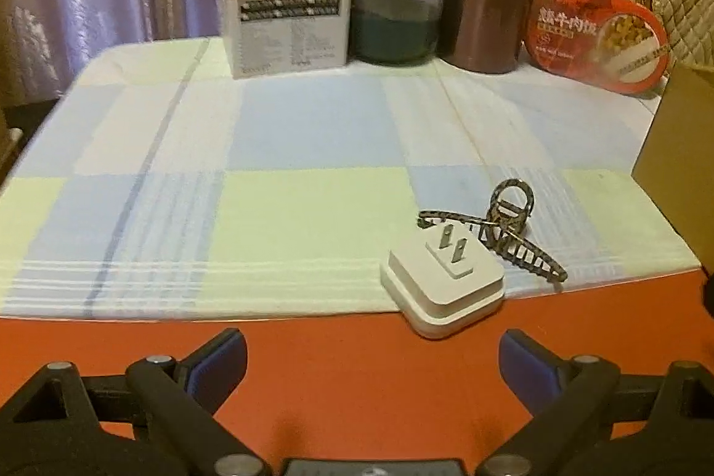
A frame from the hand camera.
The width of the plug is 0.063 m.
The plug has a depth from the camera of 0.257 m.
